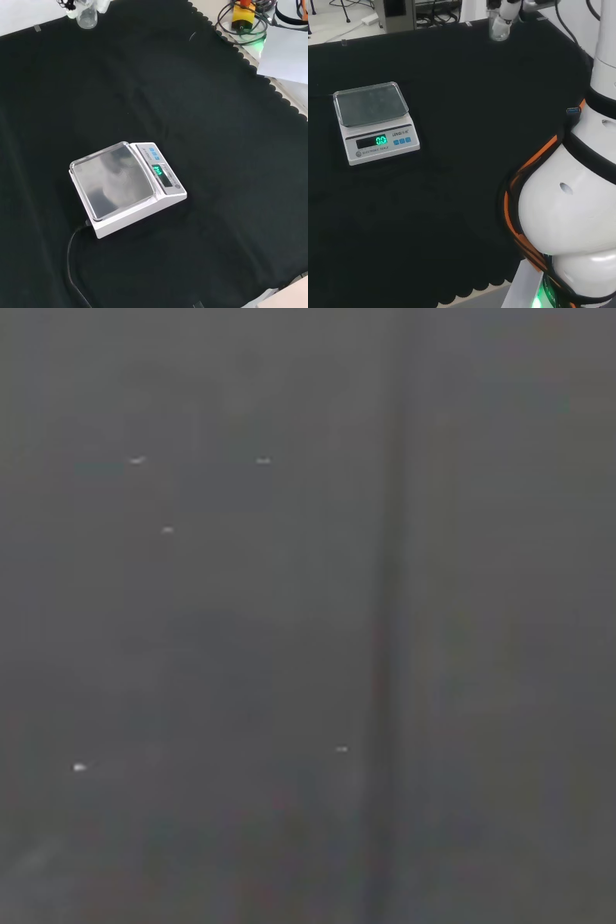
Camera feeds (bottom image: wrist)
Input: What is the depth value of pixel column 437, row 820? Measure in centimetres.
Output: The camera is 42.0 cm from pixel column 437, row 820.
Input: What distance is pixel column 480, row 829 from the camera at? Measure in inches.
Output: That's 16.5 in.
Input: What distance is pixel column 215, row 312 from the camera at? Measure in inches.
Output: Approximately 18.3 in.
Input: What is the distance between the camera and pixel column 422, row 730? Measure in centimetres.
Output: Close to 42.7 cm.
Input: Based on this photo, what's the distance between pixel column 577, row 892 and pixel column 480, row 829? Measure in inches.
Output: My estimate is 1.0 in.
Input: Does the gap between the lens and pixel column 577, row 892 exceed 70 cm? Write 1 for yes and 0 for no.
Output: 0
